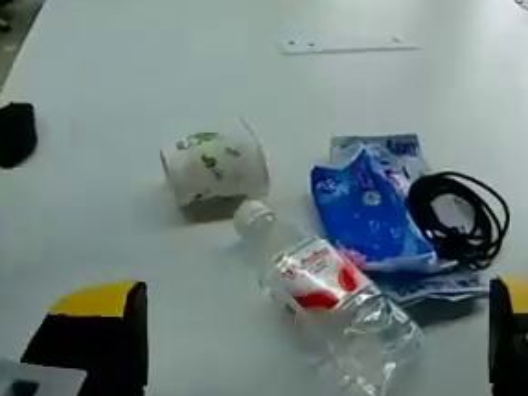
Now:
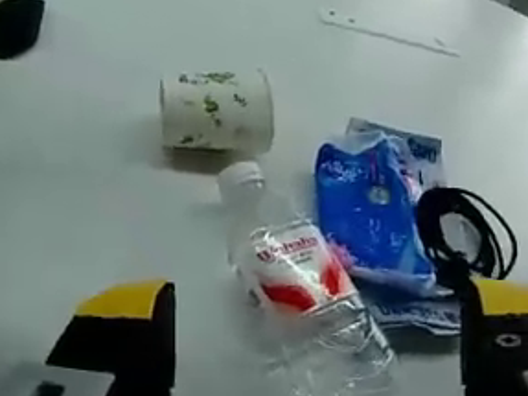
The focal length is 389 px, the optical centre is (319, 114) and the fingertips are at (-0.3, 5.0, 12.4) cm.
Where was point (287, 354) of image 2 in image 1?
[332, 349]
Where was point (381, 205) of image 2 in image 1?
[376, 206]
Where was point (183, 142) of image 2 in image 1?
[194, 199]
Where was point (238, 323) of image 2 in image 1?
[284, 333]
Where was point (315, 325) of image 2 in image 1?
[346, 318]
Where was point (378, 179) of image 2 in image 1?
[367, 185]
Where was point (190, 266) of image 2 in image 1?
[227, 297]
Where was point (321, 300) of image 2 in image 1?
[343, 296]
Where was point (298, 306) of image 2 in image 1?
[326, 306]
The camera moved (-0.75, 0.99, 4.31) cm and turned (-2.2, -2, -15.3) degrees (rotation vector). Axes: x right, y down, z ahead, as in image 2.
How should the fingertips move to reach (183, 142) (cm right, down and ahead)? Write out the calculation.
Match in image 1: (194, 199)
Lens distortion: too large to triangulate
Depth by eye ≈ 27.1 cm
Right of the camera ≈ -9.9 cm
Down from the camera ≈ 2.0 cm
Offset = (right, down, depth) - fingertips = (-9.9, 2.0, 27.1) - (-0.3, 5.0, 12.4) = (-9.6, -3.0, 14.7) cm
Between the fingers? no
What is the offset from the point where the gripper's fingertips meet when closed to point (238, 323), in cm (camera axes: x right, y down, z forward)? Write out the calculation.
Match in image 1: (284, 333)
Lens distortion: too large to triangulate
Depth by eye ≈ 21.0 cm
Right of the camera ≈ -5.0 cm
Down from the camera ≈ 12.8 cm
Offset = (right, down, depth) - fingertips = (-5.0, 12.8, 21.0) - (-0.3, 5.0, 12.4) = (-4.7, 7.8, 8.6) cm
Between the fingers? no
